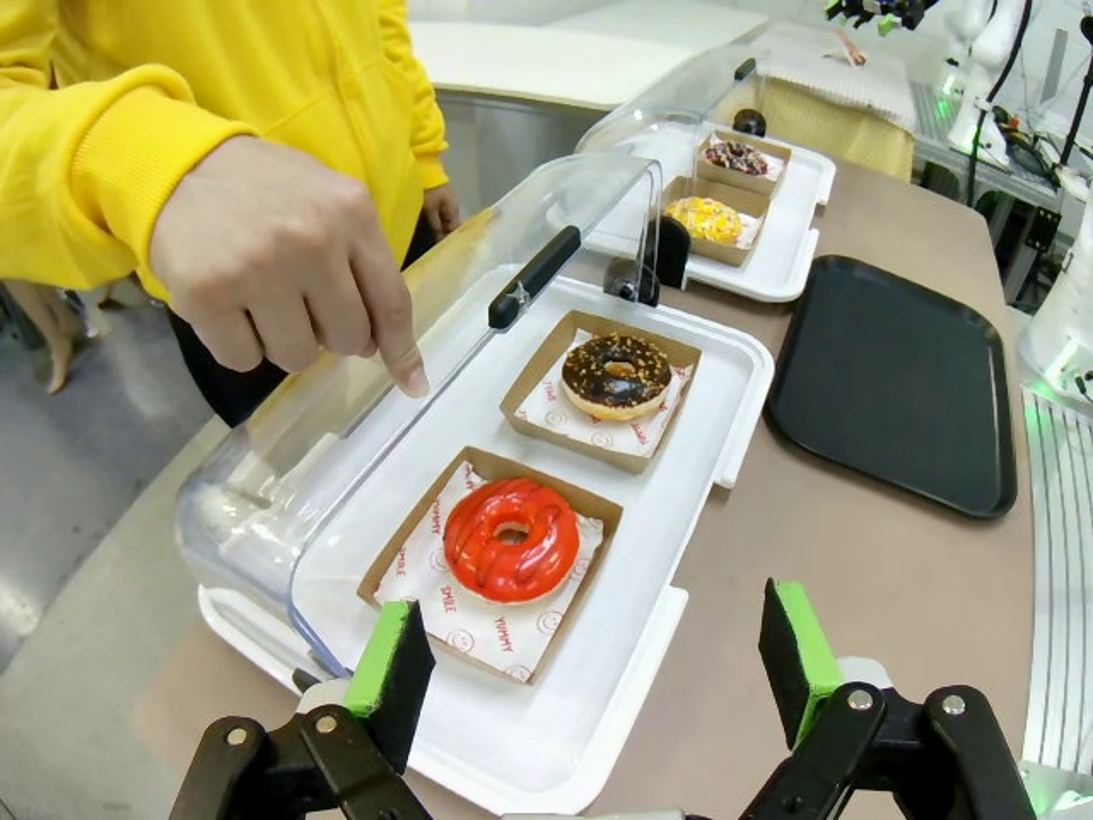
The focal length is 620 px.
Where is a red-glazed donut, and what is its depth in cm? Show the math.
Pixel: (499, 571)
Edges: (444, 540), (578, 540)
Size in pixels = 578 − 444 = 134 px
True size ≈ 8.9 cm
Distance from the camera = focal length × true size / size in pixels = 620 × 8.9 / 134 = 41.2 cm
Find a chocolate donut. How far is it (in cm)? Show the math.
Pixel: (617, 376)
Edges: (562, 376), (670, 376)
Size in pixels = 670 − 562 = 108 px
True size ≈ 9.2 cm
Distance from the camera = focal length × true size / size in pixels = 620 × 9.2 / 108 = 52.8 cm
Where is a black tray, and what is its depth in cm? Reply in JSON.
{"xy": [890, 380], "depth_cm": 56.7}
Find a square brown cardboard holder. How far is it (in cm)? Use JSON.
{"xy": [680, 354], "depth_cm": 55.3}
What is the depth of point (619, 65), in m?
1.266
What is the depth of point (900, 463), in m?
0.495
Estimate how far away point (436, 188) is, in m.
0.697
